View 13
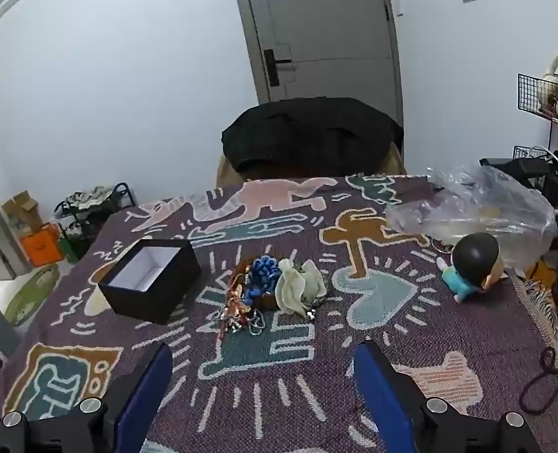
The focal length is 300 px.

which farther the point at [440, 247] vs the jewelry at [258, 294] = point at [440, 247]
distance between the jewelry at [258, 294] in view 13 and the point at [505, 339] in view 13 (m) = 0.31
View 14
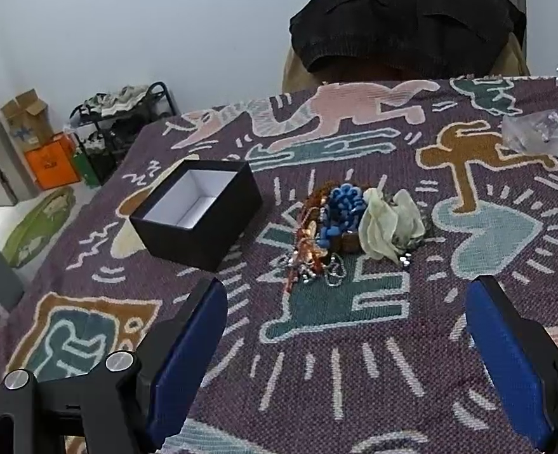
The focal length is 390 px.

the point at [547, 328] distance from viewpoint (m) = 0.24
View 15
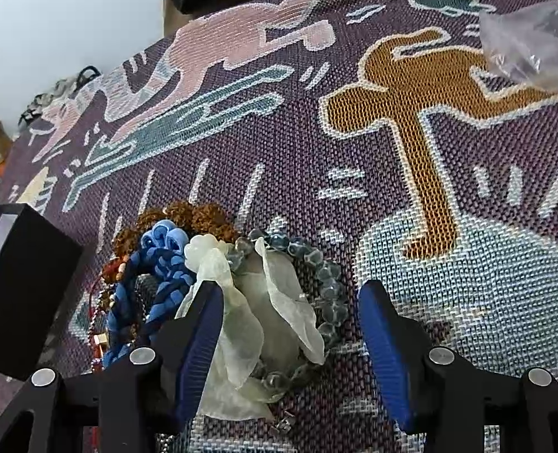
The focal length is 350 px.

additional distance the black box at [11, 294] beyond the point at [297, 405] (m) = 0.05
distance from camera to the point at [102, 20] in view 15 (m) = 1.35
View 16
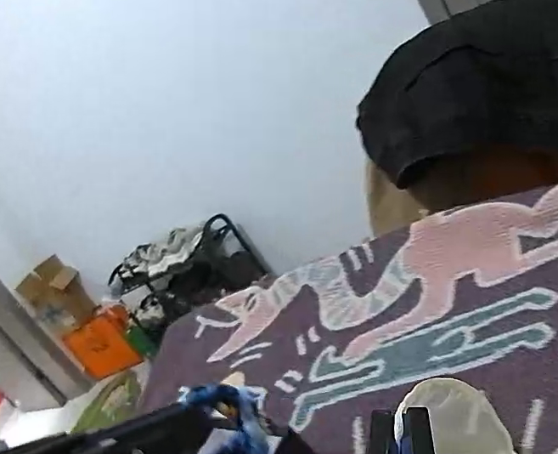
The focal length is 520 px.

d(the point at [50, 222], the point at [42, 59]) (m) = 0.83
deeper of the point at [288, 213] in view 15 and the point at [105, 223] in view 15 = point at [105, 223] in view 15
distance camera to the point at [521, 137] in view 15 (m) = 0.15
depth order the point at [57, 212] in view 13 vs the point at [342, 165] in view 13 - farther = point at [57, 212] in view 13
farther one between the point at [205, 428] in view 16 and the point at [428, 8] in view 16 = point at [428, 8] in view 16
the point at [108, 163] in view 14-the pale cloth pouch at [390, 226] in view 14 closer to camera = pale cloth pouch at [390, 226] in view 14
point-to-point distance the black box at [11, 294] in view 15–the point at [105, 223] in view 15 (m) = 0.09
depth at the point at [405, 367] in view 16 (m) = 0.39
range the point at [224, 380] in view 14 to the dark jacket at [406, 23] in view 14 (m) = 0.73
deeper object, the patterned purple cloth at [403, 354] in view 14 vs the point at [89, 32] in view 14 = point at [89, 32] in view 14
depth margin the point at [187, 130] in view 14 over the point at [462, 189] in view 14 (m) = 0.31
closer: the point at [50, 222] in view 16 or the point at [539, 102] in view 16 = point at [539, 102] in view 16
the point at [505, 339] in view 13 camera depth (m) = 0.25
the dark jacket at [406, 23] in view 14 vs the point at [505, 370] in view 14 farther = dark jacket at [406, 23] in view 14
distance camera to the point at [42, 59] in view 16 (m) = 2.00
